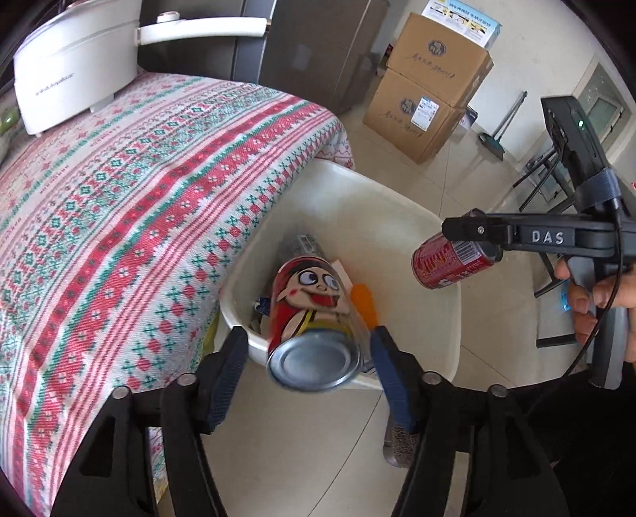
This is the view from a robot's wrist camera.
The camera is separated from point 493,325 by 59 cm.
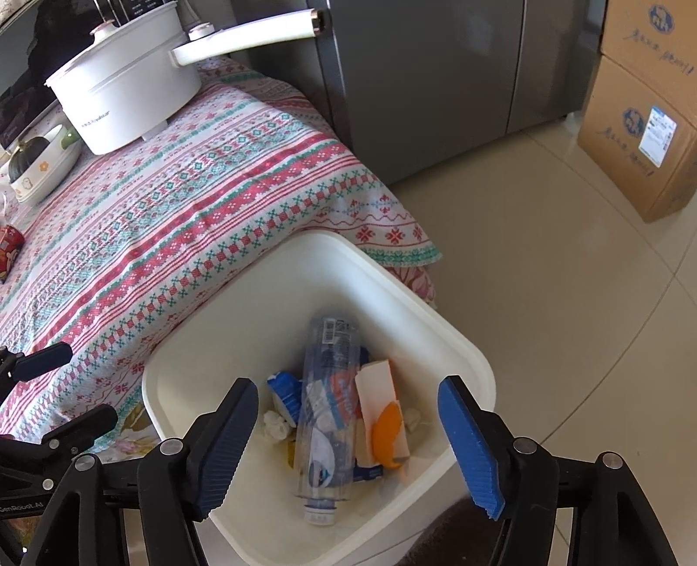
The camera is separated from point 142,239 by 23 cm.
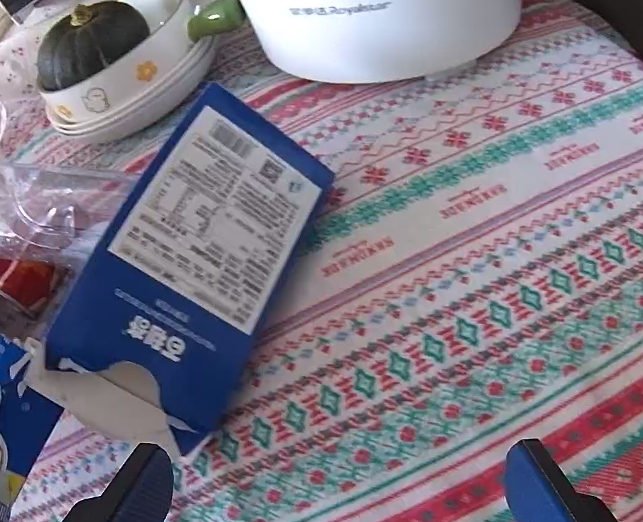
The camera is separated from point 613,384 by 17 cm.
